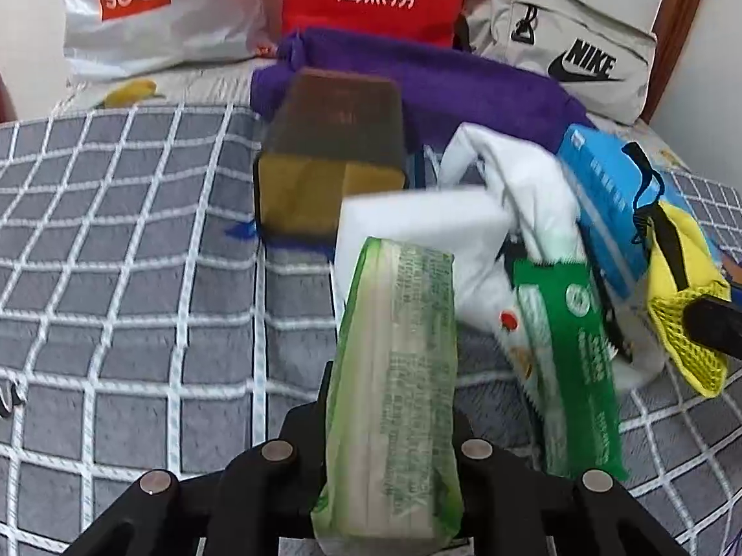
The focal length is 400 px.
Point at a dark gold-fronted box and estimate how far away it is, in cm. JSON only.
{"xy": [335, 160], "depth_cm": 18.9}
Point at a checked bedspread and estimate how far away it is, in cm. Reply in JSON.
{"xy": [89, 244], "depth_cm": 20.1}
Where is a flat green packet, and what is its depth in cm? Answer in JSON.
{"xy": [568, 342], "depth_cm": 17.4}
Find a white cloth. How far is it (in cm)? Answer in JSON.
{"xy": [529, 193], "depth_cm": 21.8}
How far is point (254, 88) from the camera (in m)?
0.27
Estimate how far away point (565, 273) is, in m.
0.19
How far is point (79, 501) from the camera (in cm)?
11.4
